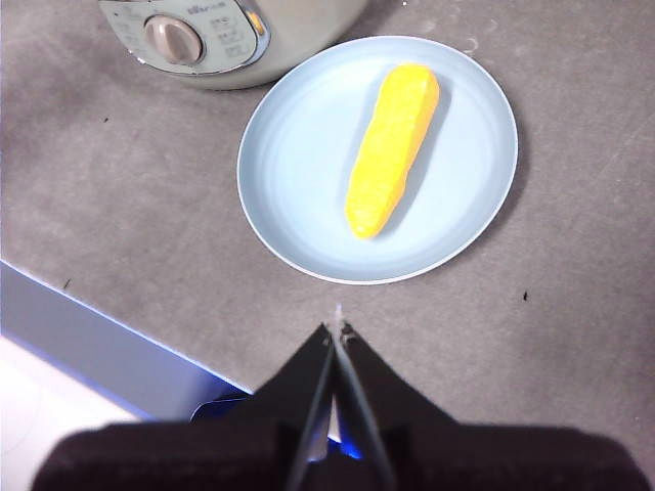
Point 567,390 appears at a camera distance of 26.9 centimetres.
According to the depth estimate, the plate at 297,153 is 36.5 centimetres from the camera.
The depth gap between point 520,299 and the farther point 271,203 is 5.7 centimetres.
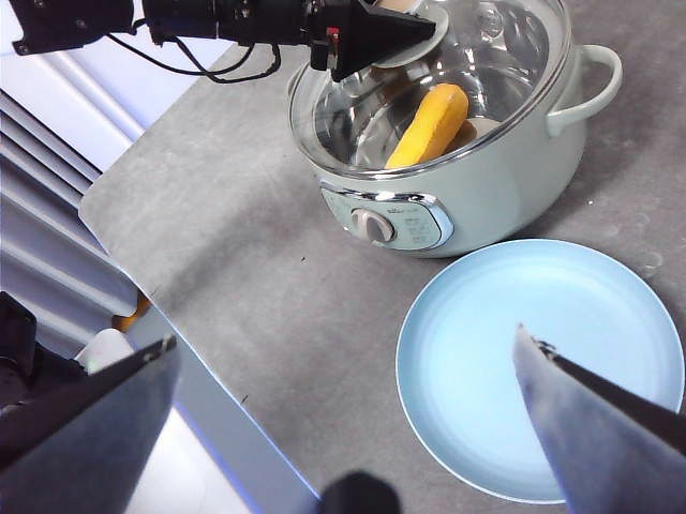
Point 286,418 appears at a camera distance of 43.6 centimetres.
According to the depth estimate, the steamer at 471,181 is 35.9 centimetres from the camera.
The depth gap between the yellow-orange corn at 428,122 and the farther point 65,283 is 109.0 centimetres.
